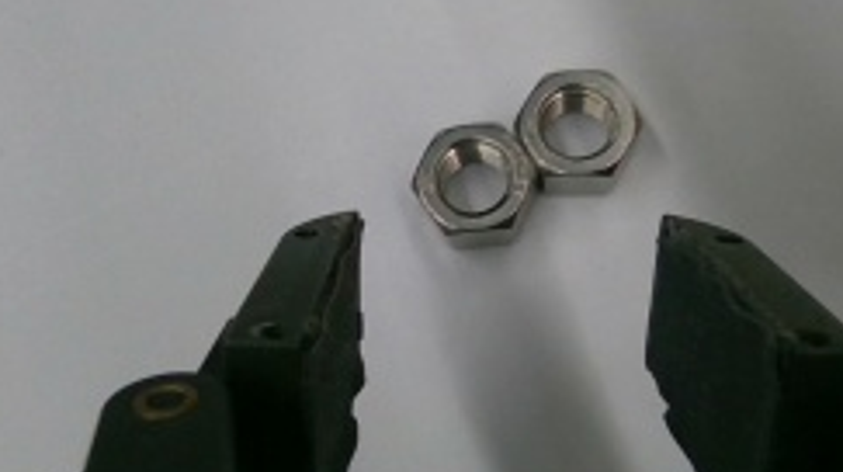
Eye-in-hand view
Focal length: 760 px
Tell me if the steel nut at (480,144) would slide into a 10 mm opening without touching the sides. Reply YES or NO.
NO
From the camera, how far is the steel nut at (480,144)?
14.7 cm
